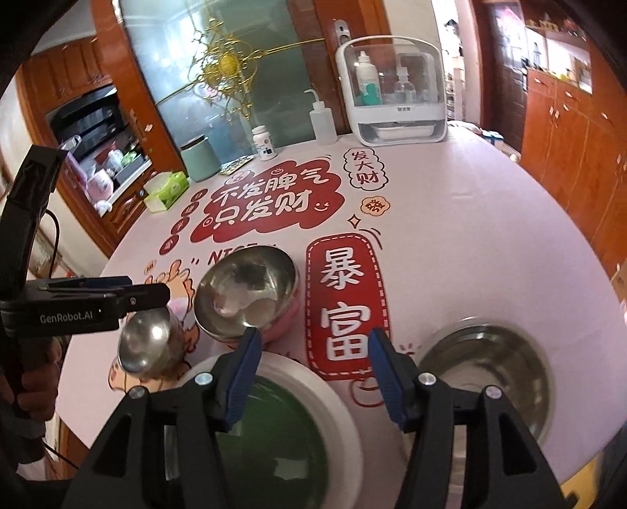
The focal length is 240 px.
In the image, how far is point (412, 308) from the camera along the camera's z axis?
0.25m

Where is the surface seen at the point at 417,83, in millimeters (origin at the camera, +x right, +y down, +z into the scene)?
(250, -456, 412)

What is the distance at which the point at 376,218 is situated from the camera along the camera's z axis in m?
0.36

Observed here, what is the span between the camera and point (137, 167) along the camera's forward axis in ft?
4.43

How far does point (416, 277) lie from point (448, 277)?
0.140 feet

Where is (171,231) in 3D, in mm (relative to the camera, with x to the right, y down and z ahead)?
(-352, -94, 507)

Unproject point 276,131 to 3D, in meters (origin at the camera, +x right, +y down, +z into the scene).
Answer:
(-0.123, -0.451, 0.679)

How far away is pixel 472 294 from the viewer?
0.24 meters

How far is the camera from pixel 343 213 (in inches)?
15.31

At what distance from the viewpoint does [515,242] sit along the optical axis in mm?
265

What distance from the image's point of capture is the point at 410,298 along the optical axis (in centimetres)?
26.0

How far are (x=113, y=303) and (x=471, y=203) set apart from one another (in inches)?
18.63

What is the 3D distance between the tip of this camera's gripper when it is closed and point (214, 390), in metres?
0.07

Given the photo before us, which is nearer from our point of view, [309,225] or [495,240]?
[495,240]

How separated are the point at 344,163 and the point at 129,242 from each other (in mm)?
643

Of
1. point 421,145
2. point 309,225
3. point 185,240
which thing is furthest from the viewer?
point 421,145

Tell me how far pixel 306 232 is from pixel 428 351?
265 millimetres

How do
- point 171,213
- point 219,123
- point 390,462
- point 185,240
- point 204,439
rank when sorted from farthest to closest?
point 219,123
point 171,213
point 185,240
point 390,462
point 204,439

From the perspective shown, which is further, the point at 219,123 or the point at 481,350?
the point at 219,123

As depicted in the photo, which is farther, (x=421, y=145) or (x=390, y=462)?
(x=421, y=145)

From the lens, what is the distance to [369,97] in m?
0.46

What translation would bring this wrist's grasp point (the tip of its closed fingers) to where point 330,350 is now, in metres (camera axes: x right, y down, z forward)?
(0.015, 0.048, 0.114)

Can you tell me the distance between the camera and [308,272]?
1.051 feet

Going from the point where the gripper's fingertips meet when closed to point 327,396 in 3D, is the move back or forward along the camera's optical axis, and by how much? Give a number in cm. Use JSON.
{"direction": "forward", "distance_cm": 6.5}

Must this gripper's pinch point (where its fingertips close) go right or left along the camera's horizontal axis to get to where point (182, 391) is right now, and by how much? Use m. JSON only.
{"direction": "left", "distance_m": 0.049}

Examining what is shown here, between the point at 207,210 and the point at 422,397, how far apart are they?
572 millimetres

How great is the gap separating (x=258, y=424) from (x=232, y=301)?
0.14 metres
